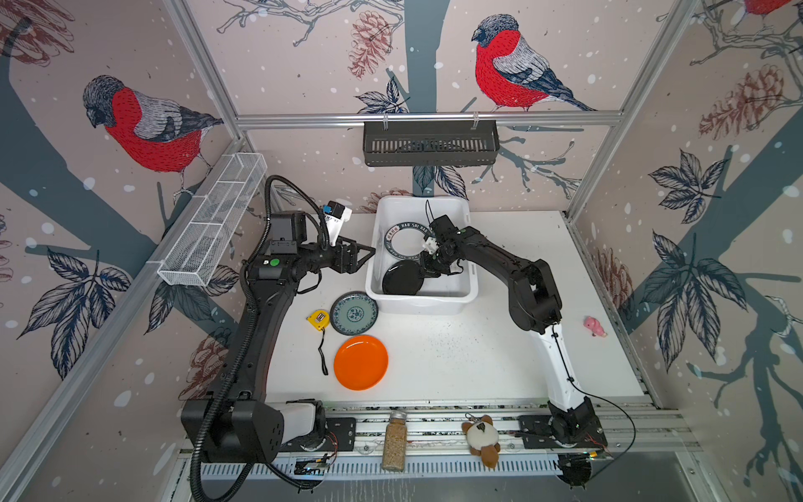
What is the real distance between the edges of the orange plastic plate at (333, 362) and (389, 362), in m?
0.158
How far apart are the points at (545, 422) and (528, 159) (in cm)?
82.4
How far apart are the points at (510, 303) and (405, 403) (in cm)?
41.8
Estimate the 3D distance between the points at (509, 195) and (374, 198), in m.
0.539
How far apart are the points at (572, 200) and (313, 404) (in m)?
1.148
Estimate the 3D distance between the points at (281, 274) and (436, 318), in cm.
55.8
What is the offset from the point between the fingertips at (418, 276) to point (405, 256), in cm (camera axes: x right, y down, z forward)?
-4.3, -6.4, 6.7
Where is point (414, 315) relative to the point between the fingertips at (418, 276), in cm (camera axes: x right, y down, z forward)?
-1.2, 11.3, -5.5
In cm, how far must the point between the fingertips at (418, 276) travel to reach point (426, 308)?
12.8
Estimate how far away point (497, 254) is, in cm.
69.1
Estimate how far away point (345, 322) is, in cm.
94.1
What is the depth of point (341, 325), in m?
0.932
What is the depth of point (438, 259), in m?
0.888
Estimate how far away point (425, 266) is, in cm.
89.7
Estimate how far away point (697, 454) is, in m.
0.722
